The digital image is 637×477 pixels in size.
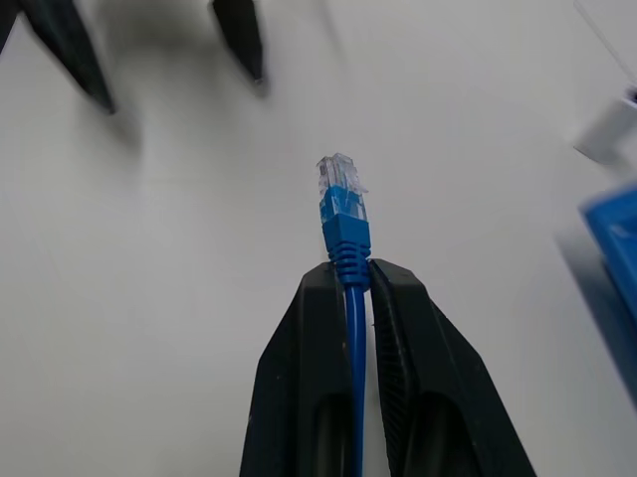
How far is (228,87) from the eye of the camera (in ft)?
0.677

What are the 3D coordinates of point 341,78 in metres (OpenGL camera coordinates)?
(0.016, 0.092, -0.225)

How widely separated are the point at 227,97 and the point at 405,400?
0.182 meters

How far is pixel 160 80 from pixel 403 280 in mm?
179

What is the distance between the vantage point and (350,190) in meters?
0.114

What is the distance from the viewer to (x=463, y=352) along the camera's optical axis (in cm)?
6.7

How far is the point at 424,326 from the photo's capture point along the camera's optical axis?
0.069 meters

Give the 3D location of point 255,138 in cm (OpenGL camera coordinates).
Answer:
(-2.9, 4.9, -19.3)

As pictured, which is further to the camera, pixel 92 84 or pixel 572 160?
pixel 572 160

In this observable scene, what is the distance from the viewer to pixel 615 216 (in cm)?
15.8

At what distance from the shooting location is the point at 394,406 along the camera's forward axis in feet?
0.222

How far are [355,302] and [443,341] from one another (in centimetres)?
2.9

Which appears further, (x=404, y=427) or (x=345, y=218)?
(x=345, y=218)

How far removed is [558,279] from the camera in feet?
0.605

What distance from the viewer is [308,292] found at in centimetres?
7.6

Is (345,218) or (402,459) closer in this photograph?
(402,459)
